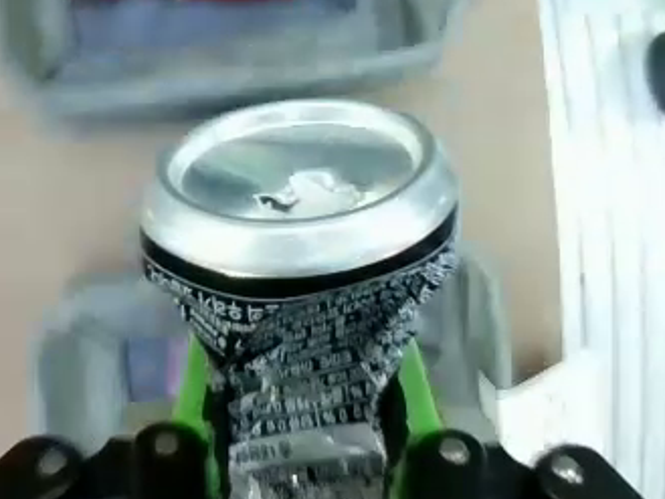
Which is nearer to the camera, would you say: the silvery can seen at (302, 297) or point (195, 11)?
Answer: The silvery can seen at (302, 297)
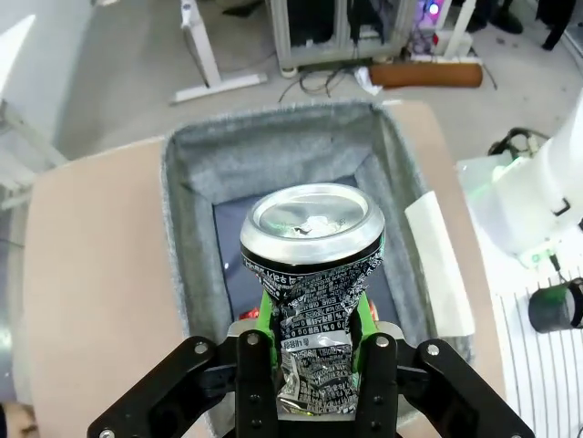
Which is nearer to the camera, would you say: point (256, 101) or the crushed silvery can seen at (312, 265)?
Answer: The crushed silvery can seen at (312, 265)
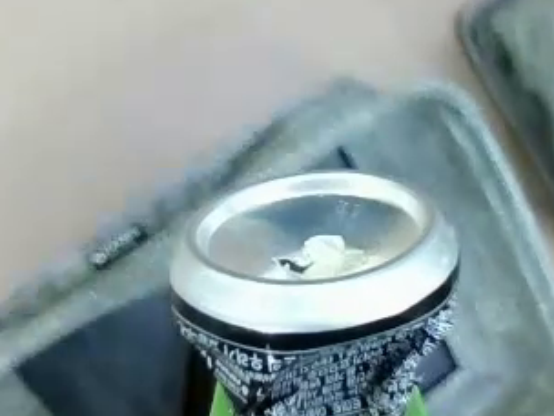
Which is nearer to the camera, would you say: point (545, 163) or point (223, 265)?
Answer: Point (223, 265)
